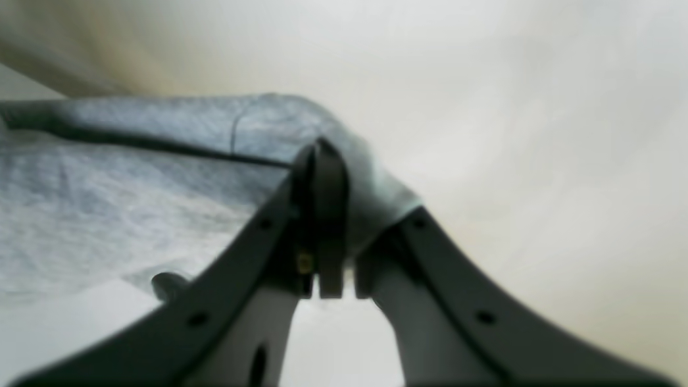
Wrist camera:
Q1. How far does the camera sit from point (498, 84)?
A1. about 46.4 centimeters

Q2. Camera distance of point (658, 67)?
A2. about 39.0 centimeters

Q3. Let me know the depth of point (478, 126).
A3. about 51.3 centimeters

